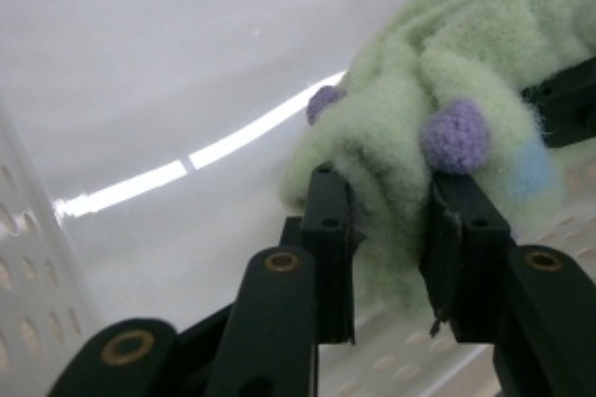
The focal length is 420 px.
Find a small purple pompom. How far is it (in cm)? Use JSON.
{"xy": [454, 137], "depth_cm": 8.7}
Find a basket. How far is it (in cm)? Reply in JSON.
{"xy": [141, 45], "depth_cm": 16.4}
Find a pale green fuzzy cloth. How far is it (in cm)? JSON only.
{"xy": [487, 32], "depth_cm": 10.1}
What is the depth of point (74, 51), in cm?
15.5
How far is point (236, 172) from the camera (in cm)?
16.4
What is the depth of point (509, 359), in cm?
6.7
